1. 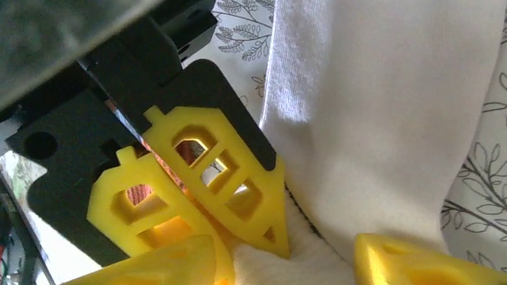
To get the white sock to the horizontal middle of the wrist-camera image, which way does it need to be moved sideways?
Left

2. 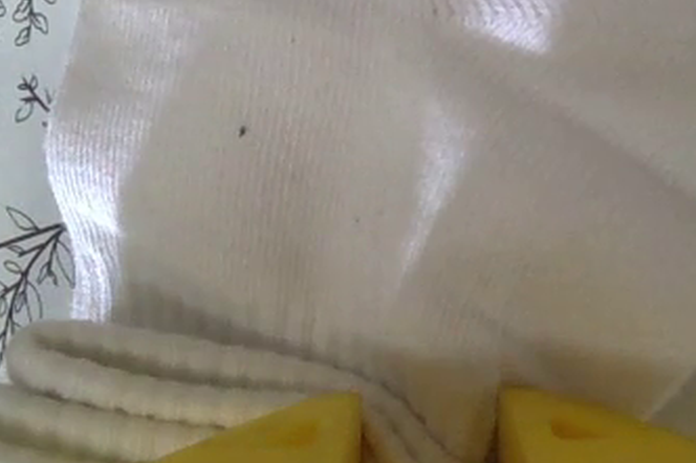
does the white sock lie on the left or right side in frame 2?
Right

